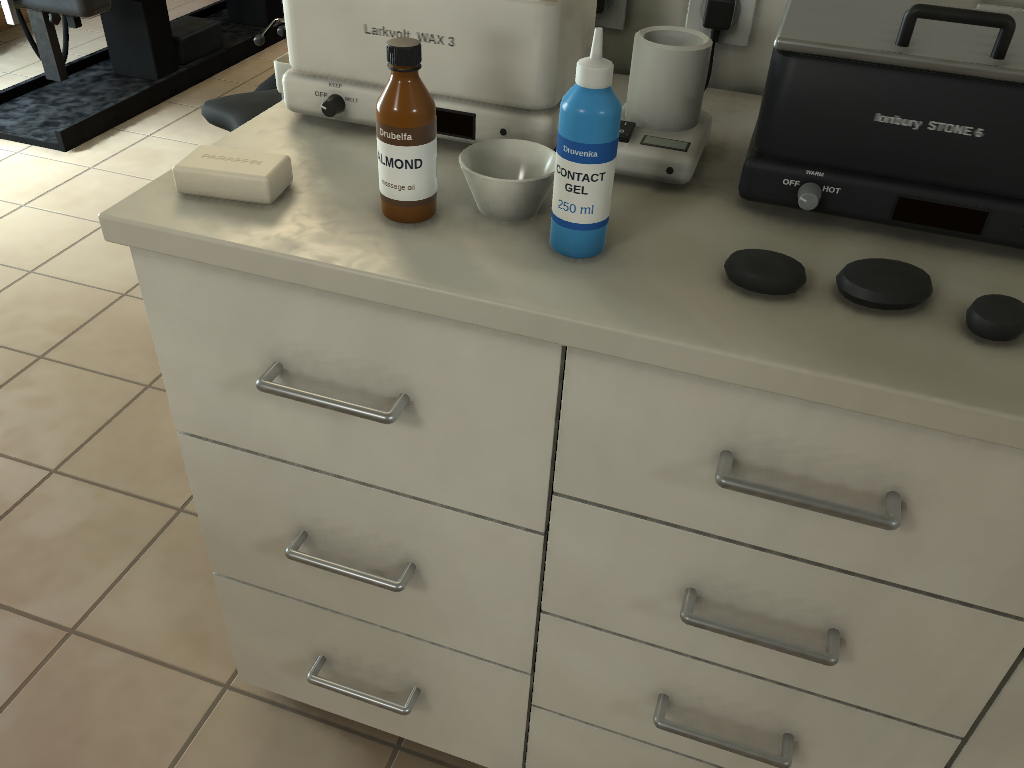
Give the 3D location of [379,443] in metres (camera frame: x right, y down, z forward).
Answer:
(-0.138, 0.062, 0.906)

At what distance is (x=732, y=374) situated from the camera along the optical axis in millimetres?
695

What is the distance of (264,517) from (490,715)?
0.393m

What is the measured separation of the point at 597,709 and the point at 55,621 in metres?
0.994

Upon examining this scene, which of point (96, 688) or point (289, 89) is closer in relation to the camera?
point (289, 89)

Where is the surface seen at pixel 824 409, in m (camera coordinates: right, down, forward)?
(0.254, 0.021, 0.709)

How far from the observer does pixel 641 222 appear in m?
0.855

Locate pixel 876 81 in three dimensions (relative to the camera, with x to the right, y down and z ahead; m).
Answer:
(0.327, -0.271, 0.783)

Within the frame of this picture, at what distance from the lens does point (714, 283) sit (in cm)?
76.9

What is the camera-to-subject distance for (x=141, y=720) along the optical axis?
136.2 centimetres

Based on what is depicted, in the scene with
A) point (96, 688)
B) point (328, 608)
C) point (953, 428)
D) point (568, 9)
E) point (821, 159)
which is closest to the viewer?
point (953, 428)

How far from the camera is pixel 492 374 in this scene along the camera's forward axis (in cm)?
80.3

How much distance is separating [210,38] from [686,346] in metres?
3.712

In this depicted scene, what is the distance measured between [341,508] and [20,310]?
5.491ft

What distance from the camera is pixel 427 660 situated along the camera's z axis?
3.648 feet

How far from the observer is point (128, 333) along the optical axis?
2177mm

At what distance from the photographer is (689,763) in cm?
105.5

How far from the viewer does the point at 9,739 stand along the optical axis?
132.9cm

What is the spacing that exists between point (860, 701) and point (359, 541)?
56.6 cm

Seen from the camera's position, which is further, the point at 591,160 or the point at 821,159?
the point at 821,159

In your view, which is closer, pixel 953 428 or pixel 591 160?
pixel 953 428

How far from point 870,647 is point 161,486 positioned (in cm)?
140.0

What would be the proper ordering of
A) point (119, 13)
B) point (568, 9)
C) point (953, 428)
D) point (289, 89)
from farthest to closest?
point (119, 13) → point (289, 89) → point (568, 9) → point (953, 428)
